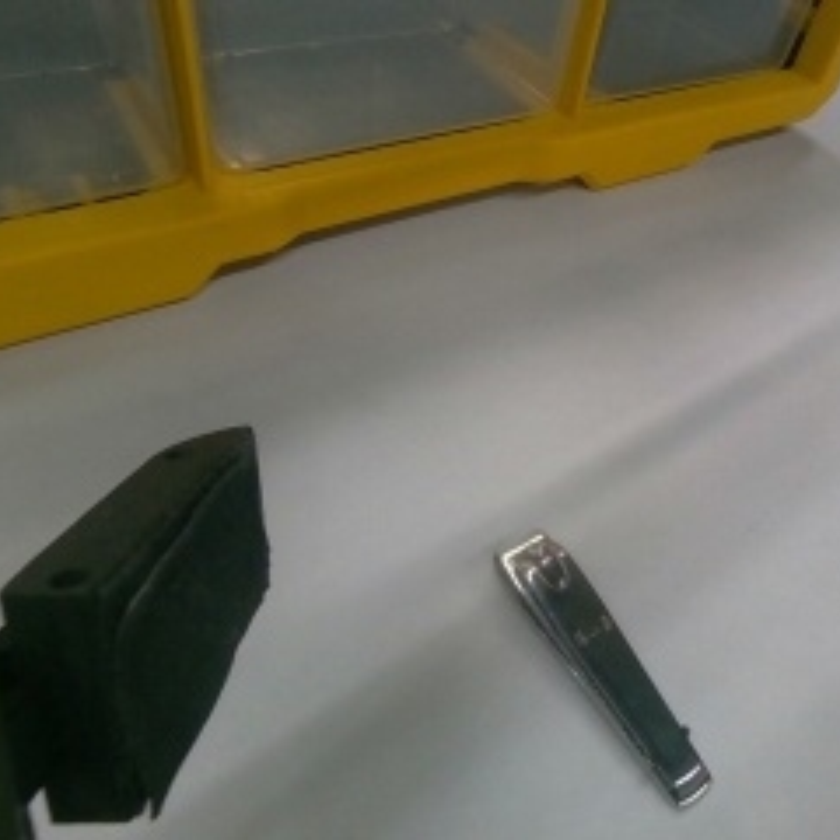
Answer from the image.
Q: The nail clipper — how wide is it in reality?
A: 11 mm
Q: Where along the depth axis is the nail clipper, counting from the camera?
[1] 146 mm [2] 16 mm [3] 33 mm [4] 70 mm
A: 1
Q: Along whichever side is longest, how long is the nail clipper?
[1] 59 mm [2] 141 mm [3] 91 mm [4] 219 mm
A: 1
